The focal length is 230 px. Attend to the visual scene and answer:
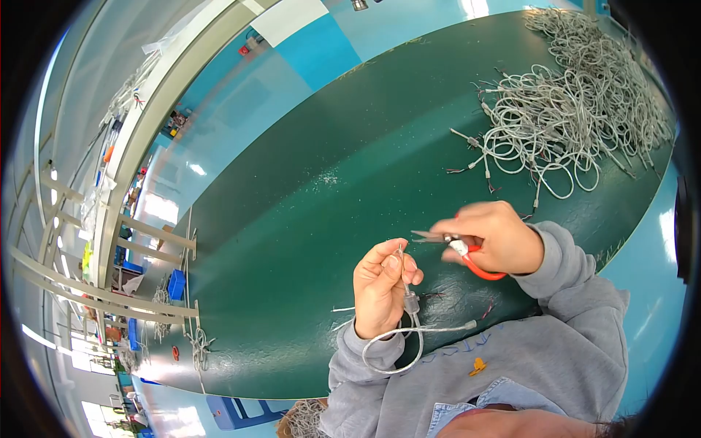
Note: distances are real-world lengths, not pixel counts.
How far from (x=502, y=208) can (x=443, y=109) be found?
436 mm

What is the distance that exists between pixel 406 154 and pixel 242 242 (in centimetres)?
57.7

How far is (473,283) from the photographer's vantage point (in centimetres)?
35.8

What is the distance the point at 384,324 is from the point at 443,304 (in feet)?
0.596

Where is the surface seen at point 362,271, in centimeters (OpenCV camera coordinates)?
(1.4, 5.3, 26.5)

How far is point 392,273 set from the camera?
0.240 meters

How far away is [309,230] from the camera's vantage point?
57.2 centimetres

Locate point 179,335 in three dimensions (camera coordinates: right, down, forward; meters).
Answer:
(-0.858, 0.541, 0.777)

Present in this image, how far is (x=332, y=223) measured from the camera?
1.783 feet

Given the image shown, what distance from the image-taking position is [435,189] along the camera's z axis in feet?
1.481

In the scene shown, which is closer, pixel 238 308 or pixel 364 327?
pixel 364 327

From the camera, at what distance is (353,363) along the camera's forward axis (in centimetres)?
27.2

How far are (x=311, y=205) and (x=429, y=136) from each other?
1.167 ft

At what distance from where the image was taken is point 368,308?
23.8 centimetres

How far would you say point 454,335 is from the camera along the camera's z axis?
347 millimetres

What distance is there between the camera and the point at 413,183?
47.9 cm

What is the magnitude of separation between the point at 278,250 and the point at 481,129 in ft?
2.017

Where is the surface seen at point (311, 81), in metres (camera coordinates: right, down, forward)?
(-0.350, -1.284, 1.646)

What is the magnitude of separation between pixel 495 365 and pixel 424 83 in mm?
706
